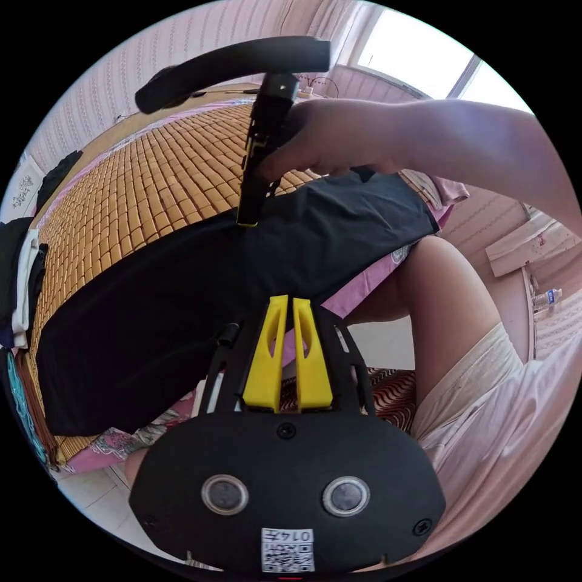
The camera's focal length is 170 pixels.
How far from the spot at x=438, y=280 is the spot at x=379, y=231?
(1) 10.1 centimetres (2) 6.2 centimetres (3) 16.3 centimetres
3
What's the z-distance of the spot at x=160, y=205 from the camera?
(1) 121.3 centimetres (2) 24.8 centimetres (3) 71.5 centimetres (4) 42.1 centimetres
2
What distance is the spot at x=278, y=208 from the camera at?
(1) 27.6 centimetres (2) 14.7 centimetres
1
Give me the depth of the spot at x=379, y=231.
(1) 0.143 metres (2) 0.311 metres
2
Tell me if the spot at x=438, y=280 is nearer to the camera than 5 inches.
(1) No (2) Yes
1
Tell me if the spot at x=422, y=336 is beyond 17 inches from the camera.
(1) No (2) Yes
1
